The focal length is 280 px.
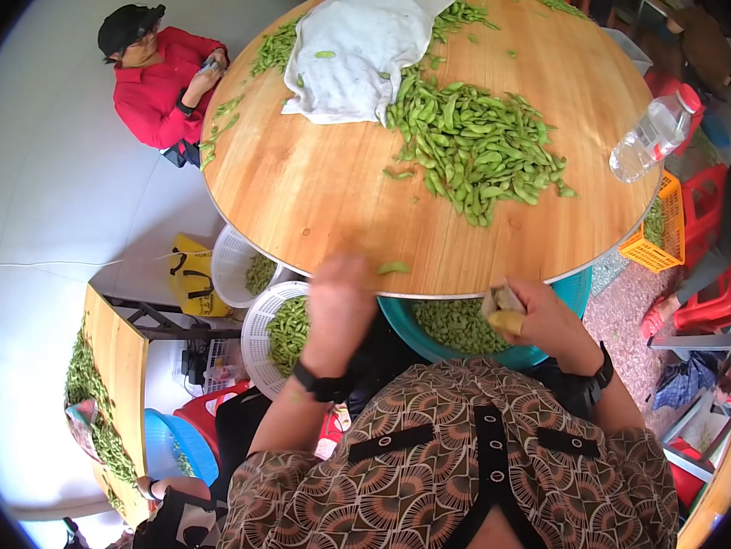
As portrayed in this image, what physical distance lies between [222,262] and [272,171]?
85.2 centimetres

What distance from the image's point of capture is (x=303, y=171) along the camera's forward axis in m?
0.44

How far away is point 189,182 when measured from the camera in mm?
1091

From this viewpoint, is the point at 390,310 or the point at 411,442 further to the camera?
the point at 390,310

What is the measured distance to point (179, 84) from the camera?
62.1cm

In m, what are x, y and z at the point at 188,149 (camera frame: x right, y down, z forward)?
(-0.666, -0.463, 0.828)

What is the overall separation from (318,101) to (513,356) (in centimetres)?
59.4

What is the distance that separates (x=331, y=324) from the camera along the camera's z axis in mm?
319

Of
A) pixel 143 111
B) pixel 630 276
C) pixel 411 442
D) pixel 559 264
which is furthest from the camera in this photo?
pixel 630 276

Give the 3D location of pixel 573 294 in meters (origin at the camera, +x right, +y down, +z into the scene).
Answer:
(0.374, 0.038, 0.406)

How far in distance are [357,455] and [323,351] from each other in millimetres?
137

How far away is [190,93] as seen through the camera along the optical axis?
609 millimetres

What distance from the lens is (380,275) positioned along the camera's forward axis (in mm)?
369

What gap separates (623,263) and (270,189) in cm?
140.0

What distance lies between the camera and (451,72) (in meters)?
0.41

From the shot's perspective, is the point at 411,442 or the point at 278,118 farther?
the point at 278,118

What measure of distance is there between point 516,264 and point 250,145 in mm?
526

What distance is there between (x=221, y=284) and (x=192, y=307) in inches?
6.81

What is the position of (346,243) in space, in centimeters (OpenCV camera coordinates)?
(-2.7, -4.4, 39.4)

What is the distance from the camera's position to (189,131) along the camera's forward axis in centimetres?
73.8

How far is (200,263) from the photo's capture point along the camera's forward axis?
1110 mm

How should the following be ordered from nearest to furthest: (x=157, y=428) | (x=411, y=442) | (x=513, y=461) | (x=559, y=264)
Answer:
(x=513, y=461) < (x=411, y=442) < (x=559, y=264) < (x=157, y=428)

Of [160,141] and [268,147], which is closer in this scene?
[268,147]
